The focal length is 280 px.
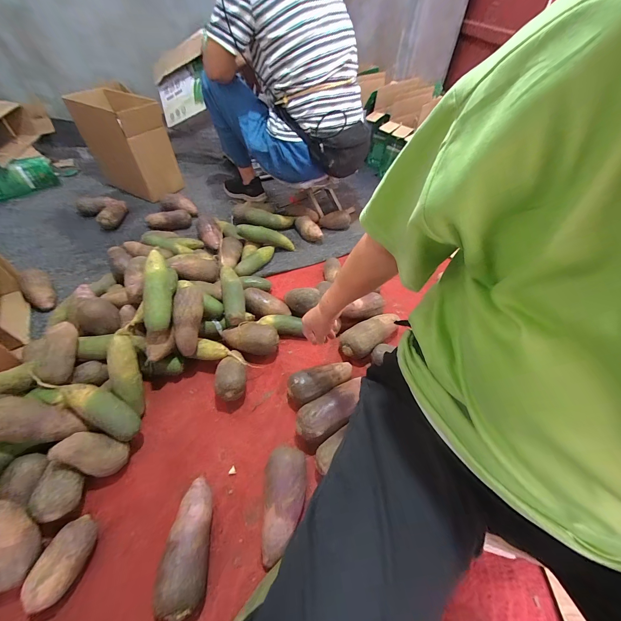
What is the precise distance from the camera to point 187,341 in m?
0.661

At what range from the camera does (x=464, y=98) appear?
0.569ft

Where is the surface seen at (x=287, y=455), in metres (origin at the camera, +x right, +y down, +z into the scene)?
(-0.045, 0.282, 0.534)

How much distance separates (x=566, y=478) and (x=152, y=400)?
74.7 cm

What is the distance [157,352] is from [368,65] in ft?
7.620

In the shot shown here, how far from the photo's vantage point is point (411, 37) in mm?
1941

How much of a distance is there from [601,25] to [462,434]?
27.9cm

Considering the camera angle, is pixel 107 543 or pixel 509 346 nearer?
pixel 509 346

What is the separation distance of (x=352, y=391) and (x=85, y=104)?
4.738 feet

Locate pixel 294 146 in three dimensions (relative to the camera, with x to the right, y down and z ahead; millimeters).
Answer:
(-51, -537, 902)

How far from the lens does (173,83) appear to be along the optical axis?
4.249ft

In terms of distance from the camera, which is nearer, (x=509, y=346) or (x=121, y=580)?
(x=509, y=346)

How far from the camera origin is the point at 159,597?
41.4 cm

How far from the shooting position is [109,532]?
51.7 centimetres

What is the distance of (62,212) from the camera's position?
1236mm

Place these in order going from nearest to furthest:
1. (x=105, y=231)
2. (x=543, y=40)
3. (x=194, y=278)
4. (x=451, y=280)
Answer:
(x=543, y=40)
(x=451, y=280)
(x=194, y=278)
(x=105, y=231)

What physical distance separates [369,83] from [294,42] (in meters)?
0.995

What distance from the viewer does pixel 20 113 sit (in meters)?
1.304

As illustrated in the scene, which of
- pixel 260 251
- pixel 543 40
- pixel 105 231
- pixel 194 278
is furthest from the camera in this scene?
pixel 105 231

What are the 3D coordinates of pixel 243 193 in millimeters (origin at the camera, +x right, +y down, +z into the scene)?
(-312, -545, 1286)

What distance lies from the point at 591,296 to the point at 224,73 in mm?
1147

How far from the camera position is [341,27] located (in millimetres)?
819
